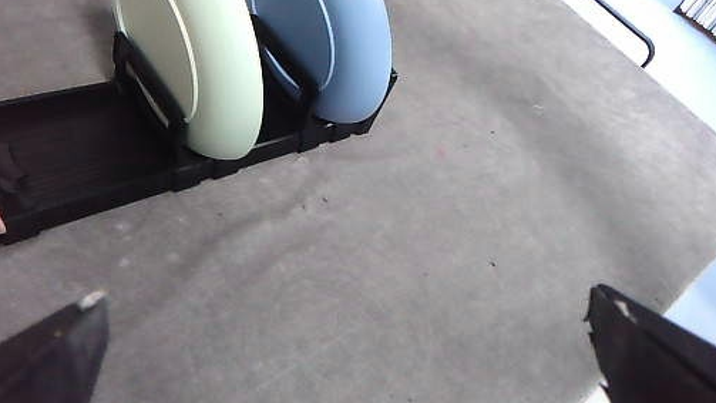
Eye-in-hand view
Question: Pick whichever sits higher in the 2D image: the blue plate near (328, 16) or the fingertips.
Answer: the blue plate near (328, 16)

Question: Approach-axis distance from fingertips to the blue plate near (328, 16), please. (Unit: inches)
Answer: 15.2 in

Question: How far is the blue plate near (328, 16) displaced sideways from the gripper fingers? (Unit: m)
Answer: 0.017 m to the left

